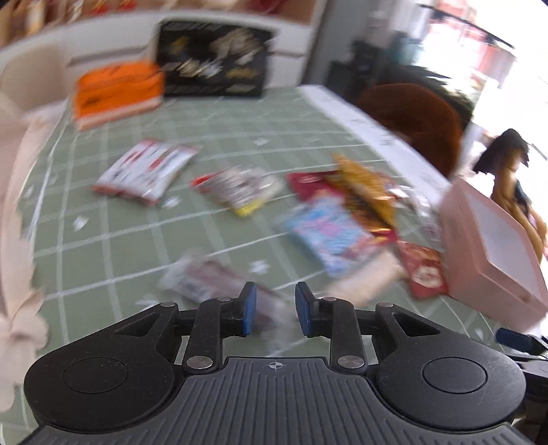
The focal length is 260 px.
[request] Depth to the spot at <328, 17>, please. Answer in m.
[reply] Approximately 2.240 m
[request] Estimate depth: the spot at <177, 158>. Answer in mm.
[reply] Approximately 272 mm
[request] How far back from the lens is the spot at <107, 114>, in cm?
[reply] Approximately 32.1 cm
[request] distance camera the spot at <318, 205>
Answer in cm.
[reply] Approximately 26.3 cm
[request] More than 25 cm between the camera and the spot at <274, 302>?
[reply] Nope
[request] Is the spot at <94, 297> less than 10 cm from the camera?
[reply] Nope
